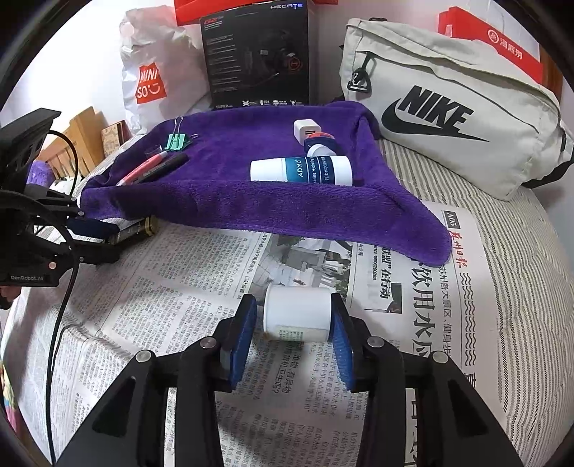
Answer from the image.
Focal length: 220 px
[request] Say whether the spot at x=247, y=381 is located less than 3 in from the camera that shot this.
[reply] no
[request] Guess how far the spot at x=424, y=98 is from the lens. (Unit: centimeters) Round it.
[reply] about 19 cm
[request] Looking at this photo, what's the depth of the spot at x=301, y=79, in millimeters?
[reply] about 313 mm
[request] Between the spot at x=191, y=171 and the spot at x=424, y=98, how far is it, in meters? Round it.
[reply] about 0.29 m
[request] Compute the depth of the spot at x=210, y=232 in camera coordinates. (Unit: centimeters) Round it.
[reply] about 17 cm
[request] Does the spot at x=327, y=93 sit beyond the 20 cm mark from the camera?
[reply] yes
